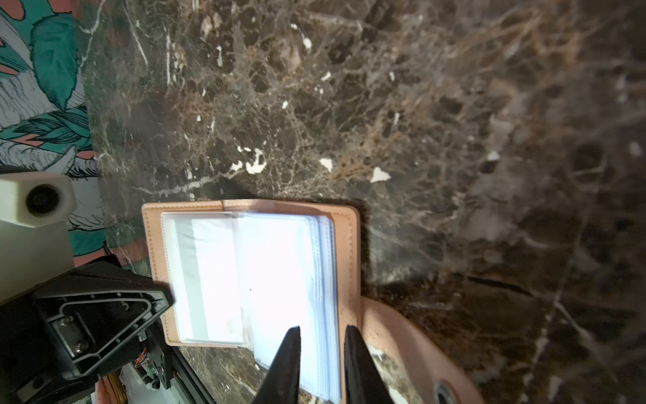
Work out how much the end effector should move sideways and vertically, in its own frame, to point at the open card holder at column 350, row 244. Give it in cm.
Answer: 1.5 cm right, 2.7 cm up
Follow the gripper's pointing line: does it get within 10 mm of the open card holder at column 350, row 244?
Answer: No
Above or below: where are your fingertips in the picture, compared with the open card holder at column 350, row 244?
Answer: Below
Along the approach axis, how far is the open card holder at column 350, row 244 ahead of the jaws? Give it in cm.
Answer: About 2.5 cm
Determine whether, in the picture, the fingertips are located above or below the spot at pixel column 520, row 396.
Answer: Above
